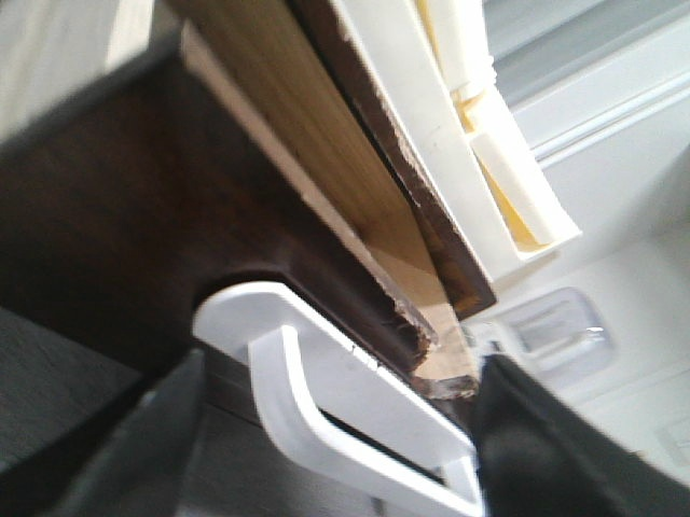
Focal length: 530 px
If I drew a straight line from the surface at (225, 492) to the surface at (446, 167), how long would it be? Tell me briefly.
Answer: Straight line: 10.0 inches.
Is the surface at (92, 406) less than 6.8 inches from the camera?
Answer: no
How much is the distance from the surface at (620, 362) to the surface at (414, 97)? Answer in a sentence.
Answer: I get 56.6 inches.
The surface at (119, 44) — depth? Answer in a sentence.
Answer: I'd estimate 5.6 inches.
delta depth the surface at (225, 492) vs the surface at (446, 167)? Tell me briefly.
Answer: Something like 2.2 inches.
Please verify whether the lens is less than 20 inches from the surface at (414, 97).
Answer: yes
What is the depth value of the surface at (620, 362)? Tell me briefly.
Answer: Around 56.7 inches.
